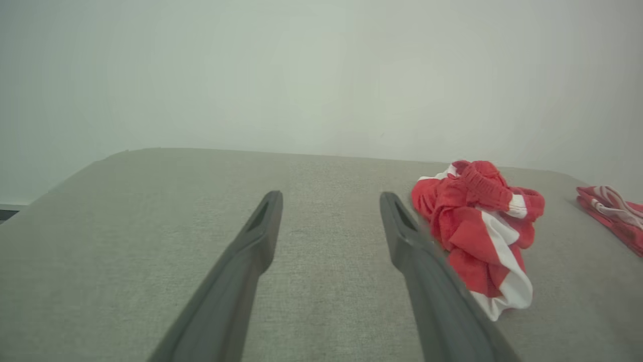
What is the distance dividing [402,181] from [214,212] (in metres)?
0.295

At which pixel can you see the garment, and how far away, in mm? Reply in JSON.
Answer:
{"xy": [477, 236], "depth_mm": 219}

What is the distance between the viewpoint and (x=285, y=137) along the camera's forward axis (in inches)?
25.51

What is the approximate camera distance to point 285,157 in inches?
18.02

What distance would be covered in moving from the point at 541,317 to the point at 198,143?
719mm

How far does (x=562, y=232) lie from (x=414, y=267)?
40.3cm

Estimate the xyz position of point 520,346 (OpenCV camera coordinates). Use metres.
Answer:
(0.172, 0.136, 0.200)

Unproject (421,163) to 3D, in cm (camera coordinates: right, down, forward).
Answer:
(21.0, -5.8, 51.2)

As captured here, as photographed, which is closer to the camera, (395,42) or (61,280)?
(61,280)

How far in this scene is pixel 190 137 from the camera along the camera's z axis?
0.623m

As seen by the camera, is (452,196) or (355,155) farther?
(355,155)

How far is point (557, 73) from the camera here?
63.1 cm

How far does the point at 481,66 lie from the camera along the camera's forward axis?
1.993 feet

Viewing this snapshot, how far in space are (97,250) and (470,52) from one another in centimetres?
80.0

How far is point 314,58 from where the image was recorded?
565 mm

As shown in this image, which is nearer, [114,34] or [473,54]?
[114,34]

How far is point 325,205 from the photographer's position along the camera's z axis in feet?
1.066

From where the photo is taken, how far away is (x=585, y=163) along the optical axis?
787mm
